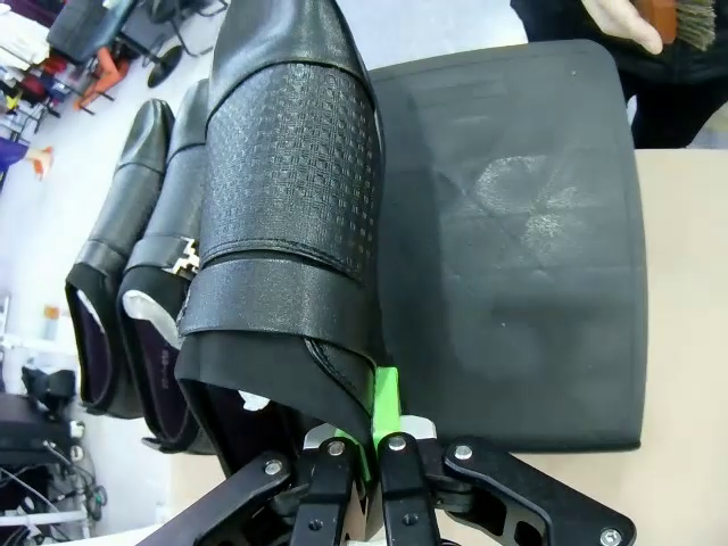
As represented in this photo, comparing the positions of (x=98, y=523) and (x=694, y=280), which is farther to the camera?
(x=98, y=523)

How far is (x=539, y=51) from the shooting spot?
0.215m

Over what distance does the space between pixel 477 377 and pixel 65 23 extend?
9.678 feet

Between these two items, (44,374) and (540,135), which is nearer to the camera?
(540,135)

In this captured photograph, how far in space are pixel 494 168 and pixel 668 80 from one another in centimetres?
38.1

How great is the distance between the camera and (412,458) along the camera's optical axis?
0.323ft

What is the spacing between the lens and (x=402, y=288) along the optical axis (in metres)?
0.259

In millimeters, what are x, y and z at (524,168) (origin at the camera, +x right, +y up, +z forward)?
(94, 65, 225)

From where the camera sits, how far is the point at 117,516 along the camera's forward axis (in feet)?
5.670

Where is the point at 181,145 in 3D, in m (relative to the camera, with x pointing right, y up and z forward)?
(-0.135, 0.099, 0.272)

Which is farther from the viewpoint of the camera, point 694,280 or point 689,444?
point 694,280

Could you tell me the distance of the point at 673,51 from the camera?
323mm

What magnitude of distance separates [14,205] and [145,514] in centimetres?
373.5

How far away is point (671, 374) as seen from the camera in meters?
0.243

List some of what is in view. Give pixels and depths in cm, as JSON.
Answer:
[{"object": "shoe", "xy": [295, 171], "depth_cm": 12.1}]

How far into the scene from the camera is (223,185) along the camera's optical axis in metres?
0.124

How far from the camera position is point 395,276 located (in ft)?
0.856

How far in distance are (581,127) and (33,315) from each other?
346.2 centimetres
